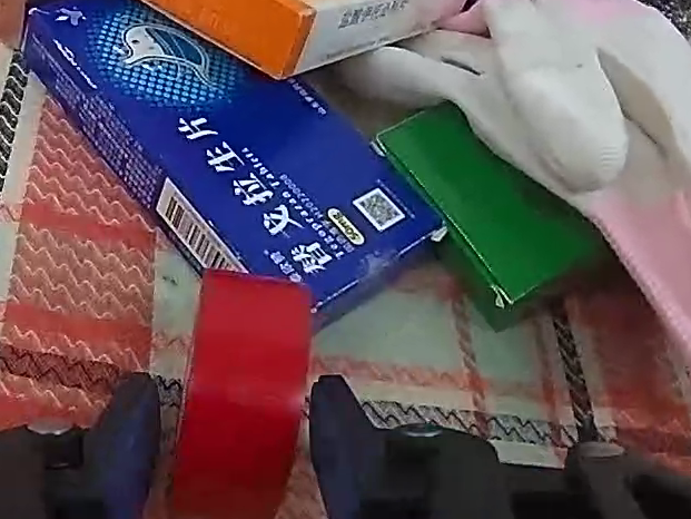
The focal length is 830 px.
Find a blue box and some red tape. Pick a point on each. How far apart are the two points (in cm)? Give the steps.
Blue box: at (234, 153), depth ≈ 19.6 cm
Red tape: at (238, 397), depth ≈ 12.8 cm
Difference in the image plane ≈ 4.2 cm
Depth difference = 19.6 - 12.8 = 6.8 cm
Distance = √(difference in the image plane² + depth difference²) = √(4.2² + 6.8²) = 8.0 cm
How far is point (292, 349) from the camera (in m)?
0.13
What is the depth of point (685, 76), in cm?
23.5
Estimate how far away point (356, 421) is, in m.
0.12
